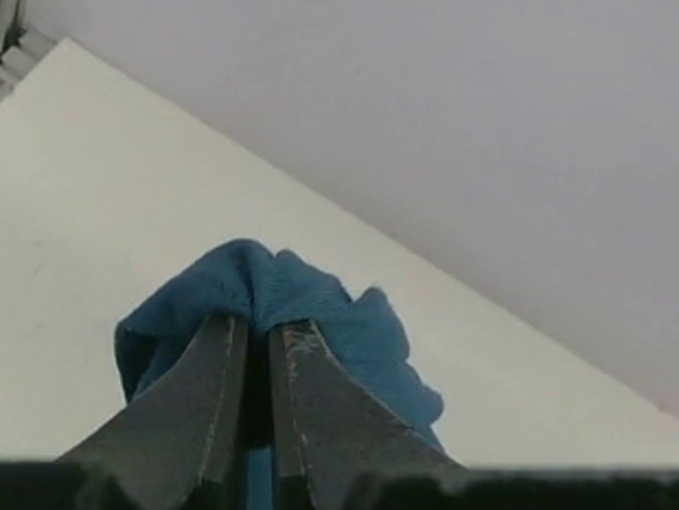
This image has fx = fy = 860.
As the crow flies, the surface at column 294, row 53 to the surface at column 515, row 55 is 0.185 m.
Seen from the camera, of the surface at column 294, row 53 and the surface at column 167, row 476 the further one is the surface at column 294, row 53.
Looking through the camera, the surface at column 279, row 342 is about 0.120 m away.
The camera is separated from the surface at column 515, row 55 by 0.658 m.
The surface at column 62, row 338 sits 0.649 m from the camera.
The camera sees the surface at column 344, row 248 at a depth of 0.812 m.
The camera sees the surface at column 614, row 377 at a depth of 0.878 m.
